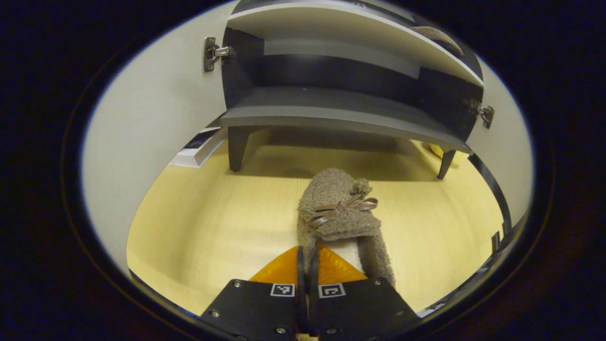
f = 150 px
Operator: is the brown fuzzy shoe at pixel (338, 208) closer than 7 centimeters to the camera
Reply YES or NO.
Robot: NO
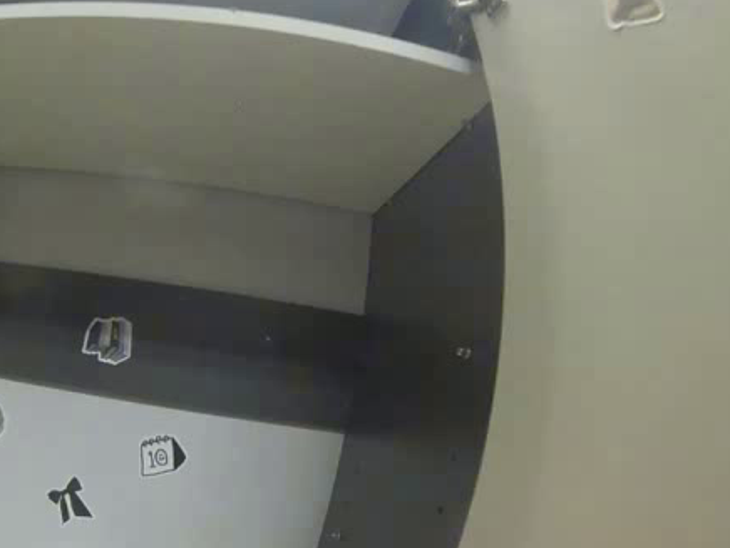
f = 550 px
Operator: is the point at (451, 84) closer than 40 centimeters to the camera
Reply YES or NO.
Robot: YES
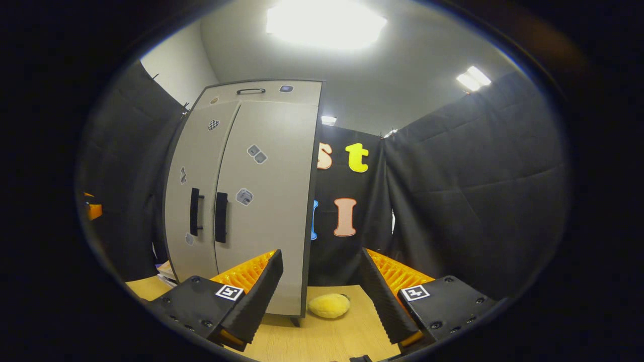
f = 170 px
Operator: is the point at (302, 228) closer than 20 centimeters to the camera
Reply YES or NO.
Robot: NO
